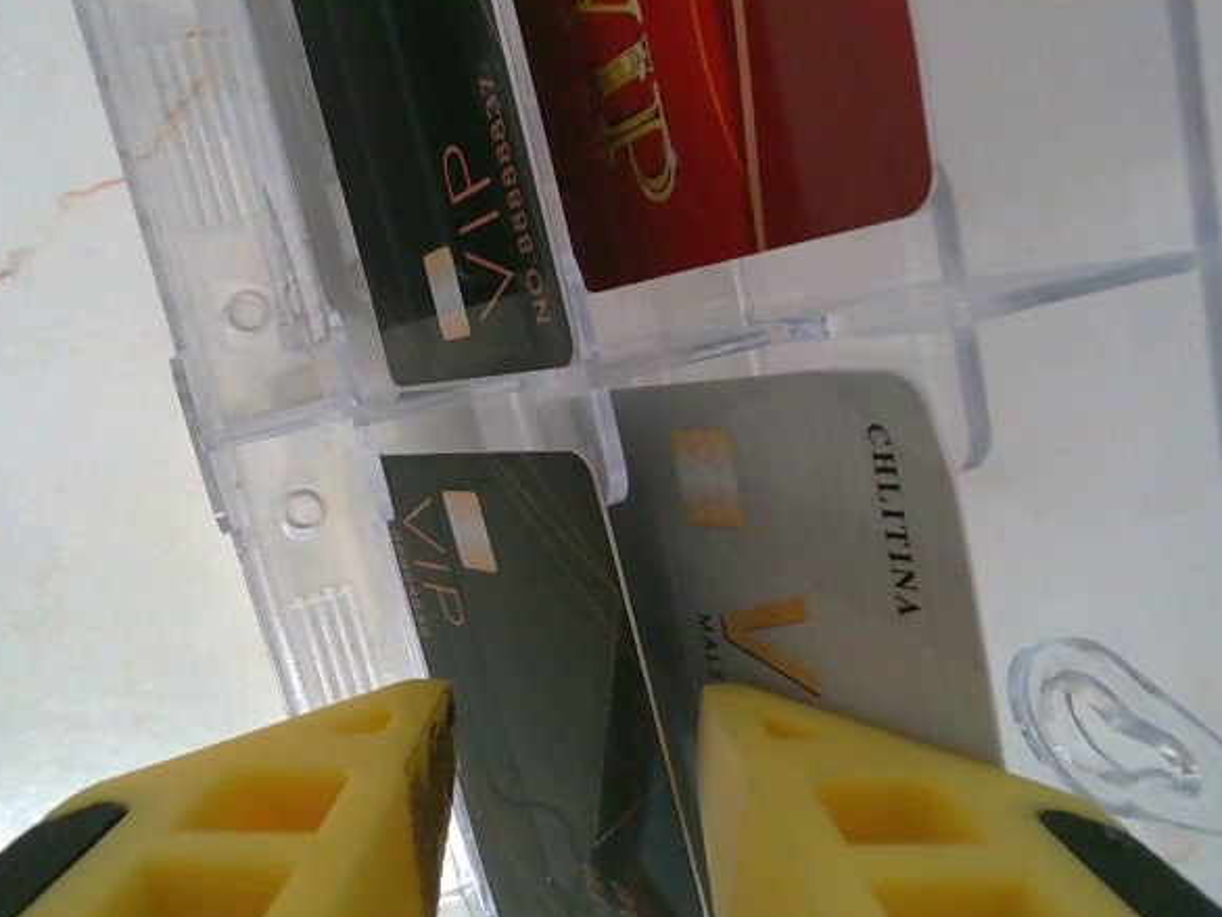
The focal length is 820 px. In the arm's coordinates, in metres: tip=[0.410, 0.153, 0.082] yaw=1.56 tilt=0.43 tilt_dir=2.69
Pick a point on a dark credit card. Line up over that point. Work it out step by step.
Dark credit card: at (529, 604)
Where the gripper would land: (578, 719)
Error right in the image ~ -0.005 m
Error up in the image ~ 0.012 m
Image right, in the arm's axes = (cos(yaw), sin(yaw)) = (cos(1.56), sin(1.56)) = (0.011, 1.000)
Image up, in the arm's axes = (-sin(yaw), cos(yaw)) = (-1.000, 0.011)
Move = error right * image right + error up * image up = -0.005 * (0.011, 1.000) + 0.012 * (-1.000, 0.011) = (-0.012, -0.005) m
Goal = tip + move = (0.410, 0.153) + (-0.012, -0.005) = (0.398, 0.148) m
Length of the move = sqrt((-0.012)**2 + (-0.005)**2) = 0.013 m
Already lined up (within 0.02 m)? 0.013 < 0.02, so yes
